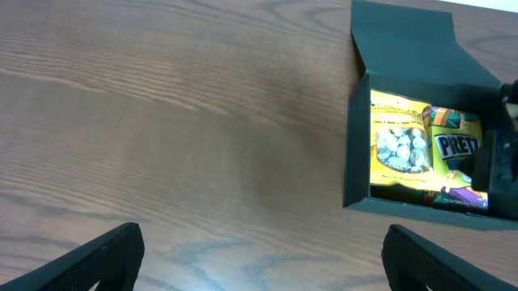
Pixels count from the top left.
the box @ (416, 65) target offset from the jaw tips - 23.8 cm right, then 0.6 cm up, then 34.4 cm forward
